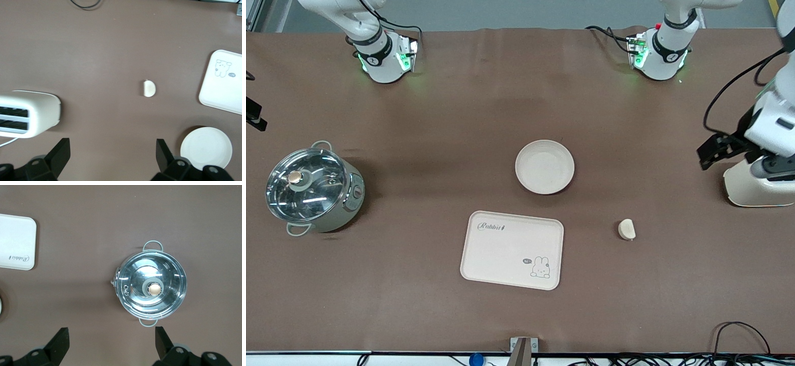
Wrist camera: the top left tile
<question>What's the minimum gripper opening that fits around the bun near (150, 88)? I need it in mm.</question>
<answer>About 49 millimeters</answer>
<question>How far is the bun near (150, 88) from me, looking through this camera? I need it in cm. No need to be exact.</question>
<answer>About 56 centimeters</answer>
